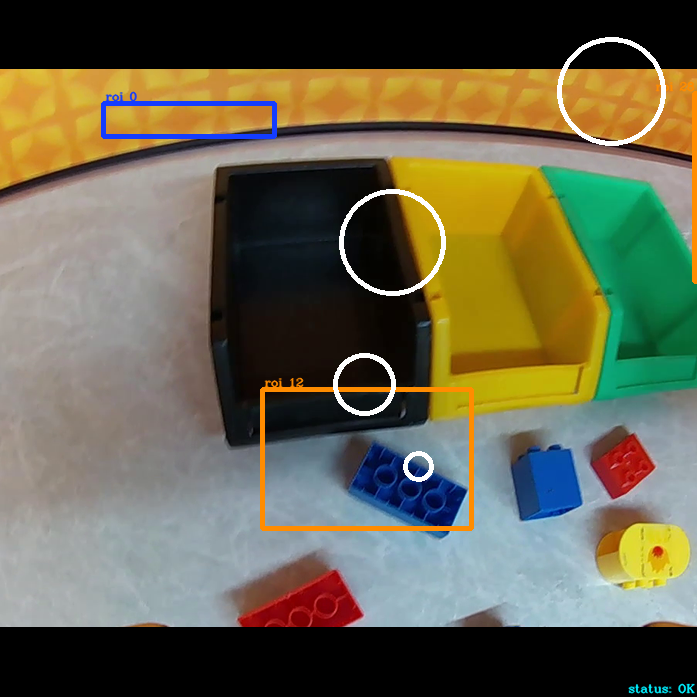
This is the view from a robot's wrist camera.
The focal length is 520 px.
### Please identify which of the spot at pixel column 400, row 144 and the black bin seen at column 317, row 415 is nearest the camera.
The black bin seen at column 317, row 415.

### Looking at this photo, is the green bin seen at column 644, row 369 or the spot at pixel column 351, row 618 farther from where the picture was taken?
The green bin seen at column 644, row 369.

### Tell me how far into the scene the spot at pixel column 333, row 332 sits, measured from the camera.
361 millimetres.

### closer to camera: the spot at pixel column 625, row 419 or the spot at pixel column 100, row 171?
The spot at pixel column 625, row 419.

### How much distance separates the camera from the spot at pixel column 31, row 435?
309 millimetres.

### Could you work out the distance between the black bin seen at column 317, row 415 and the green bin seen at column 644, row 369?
234 millimetres.

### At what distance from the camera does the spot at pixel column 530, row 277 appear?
382 millimetres.

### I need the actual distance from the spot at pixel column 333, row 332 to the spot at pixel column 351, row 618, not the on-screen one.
190 millimetres.

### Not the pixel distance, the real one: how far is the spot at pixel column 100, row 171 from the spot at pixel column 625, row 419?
523 millimetres.

